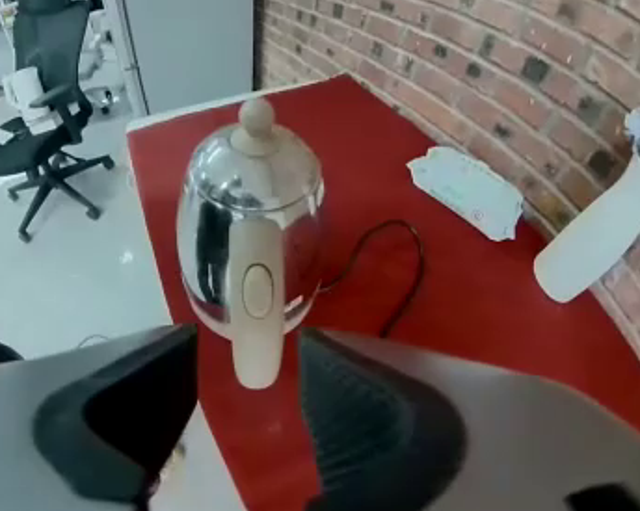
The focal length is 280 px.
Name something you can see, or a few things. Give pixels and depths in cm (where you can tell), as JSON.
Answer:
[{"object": "black cable", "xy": [419, 253]}, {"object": "shiny steel kettle", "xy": [248, 212], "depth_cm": 17.2}, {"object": "folded white cloth", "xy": [467, 190], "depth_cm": 45.3}, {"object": "cream handle", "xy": [259, 307], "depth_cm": 15.3}]

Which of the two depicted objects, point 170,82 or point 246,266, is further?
point 170,82

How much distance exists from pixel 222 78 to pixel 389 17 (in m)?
0.771

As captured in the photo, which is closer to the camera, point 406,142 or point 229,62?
point 406,142

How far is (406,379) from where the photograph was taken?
8.0cm

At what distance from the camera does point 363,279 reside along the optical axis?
1.254ft

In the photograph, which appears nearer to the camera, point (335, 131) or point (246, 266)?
point (246, 266)

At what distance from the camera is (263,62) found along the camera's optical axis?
103.0 centimetres

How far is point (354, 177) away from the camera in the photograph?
1.587 feet

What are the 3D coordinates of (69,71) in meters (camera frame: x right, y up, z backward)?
(-1.139, 0.825, -0.771)

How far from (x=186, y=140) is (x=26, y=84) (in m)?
1.211

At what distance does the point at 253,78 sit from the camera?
109.0 cm

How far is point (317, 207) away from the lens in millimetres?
207

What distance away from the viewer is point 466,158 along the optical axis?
0.473 meters

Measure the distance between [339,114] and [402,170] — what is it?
0.203 meters

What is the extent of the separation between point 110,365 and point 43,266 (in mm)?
1466

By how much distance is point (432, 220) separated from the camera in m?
0.460

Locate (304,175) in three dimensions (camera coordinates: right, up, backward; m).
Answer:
(-0.010, 0.054, -0.188)
